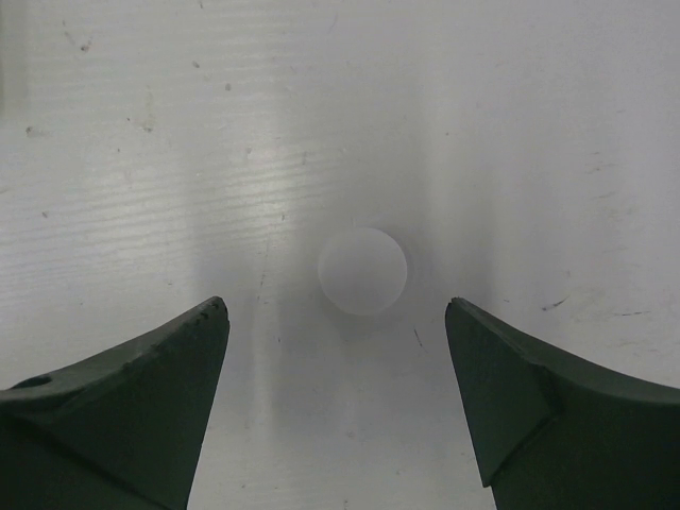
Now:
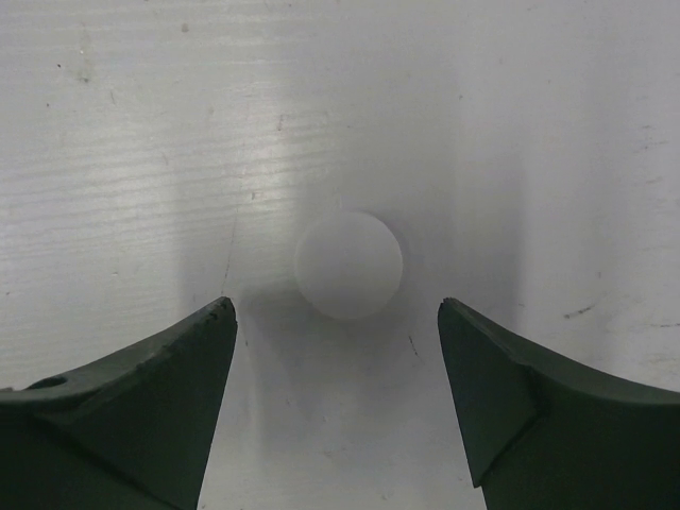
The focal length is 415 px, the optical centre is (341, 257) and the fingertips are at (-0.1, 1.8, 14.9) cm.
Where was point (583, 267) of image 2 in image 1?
[555, 267]
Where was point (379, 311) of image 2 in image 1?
[389, 309]
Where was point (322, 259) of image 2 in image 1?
[341, 267]
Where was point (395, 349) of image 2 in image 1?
[403, 341]
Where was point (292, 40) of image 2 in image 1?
[312, 94]
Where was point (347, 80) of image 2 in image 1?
[357, 123]
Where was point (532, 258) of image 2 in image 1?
[512, 261]
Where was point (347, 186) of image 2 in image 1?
[360, 207]
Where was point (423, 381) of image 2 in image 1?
[428, 369]
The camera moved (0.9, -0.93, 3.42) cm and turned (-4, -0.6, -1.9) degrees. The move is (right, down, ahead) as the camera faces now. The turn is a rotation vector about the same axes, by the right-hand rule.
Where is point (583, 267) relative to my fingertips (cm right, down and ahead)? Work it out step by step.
Same point in image 1: (555, 267)
Lens distortion: small
With the camera's turn undone = (555, 267) rotated by (4, 0.6, 1.9) degrees = (561, 245)
Shift in x = 561 - 583 = -22 px
Pixels from centre = 561 - 341 = 220 px
Depth = (focal length * move right - pixels from centre * move ahead) / shift = (415 * 0.9 - 220 * 3.42) / (-22) = (373.5 - 752.4) / (-22) = -378.9 / (-22) = 17.2 cm
Right of the camera ~ 10.2 cm
Down from the camera ~ 0.4 cm
From the fingertips = (right, down, depth) - fingertips = (10.2, 0.4, 17.2) - (-0.1, 1.8, 14.9) = (10.3, -1.4, 2.3) cm
Between the fingers? no
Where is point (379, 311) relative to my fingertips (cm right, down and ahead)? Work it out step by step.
Same point in image 1: (389, 309)
Lens distortion: small
With the camera's turn undone = (389, 309) rotated by (4, 0.6, 1.9) degrees = (392, 281)
Shift in y = 281 - 311 = -30 px
Pixels from centre = 281 - 257 = 24 px
Depth = (focal length * move down - pixels from centre * move ahead) / shift = (415 * (-0.93) - 24 * 3.42) / (-30) = (-385.95 - 82.08) / (-30) = -468.03 / (-30) = 15.6 cm
Right of the camera = (x - centre x) * depth / focal length = (379 - 341) * 15.6 / 415 = 1.4 cm
Down from the camera = (y - centre y) * depth / focal length = (311 - 257) * 15.6 / 415 = 2.0 cm
From the fingertips = (right, down, depth) - fingertips = (1.4, 2.0, 15.6) - (-0.1, 1.8, 14.9) = (1.5, 0.2, 0.7) cm
Between the fingers? yes
